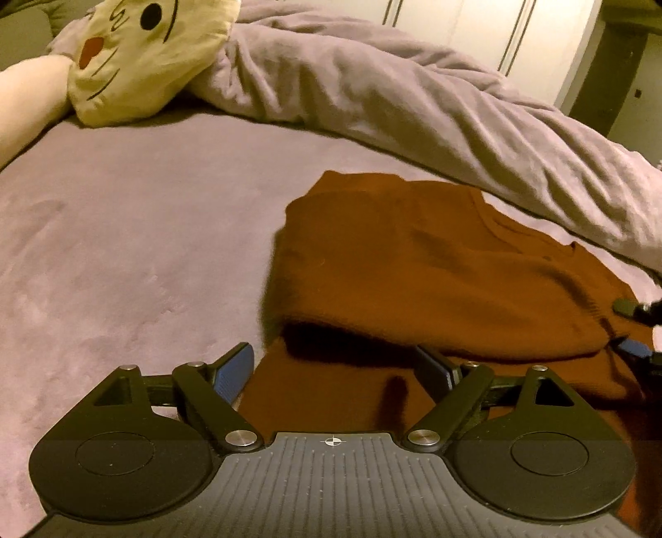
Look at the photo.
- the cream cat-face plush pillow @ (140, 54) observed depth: 9.8 inches
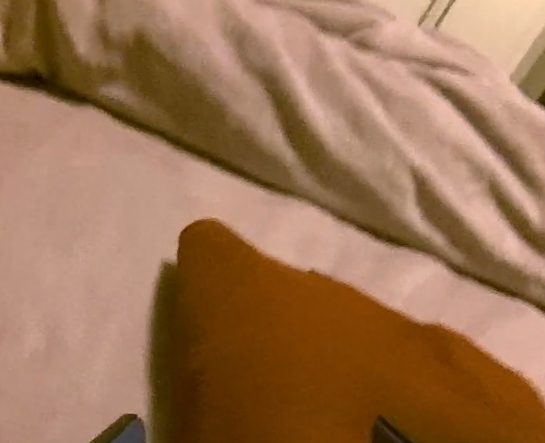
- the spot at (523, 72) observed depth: 78.2 inches
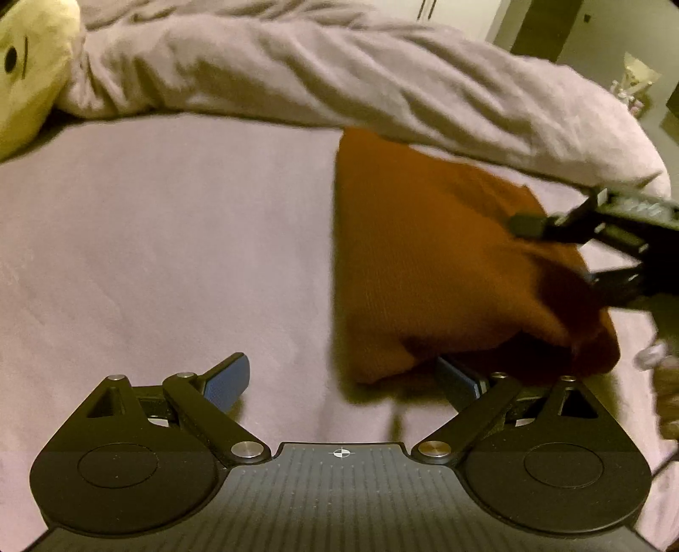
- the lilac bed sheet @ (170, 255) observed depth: 8.4 inches
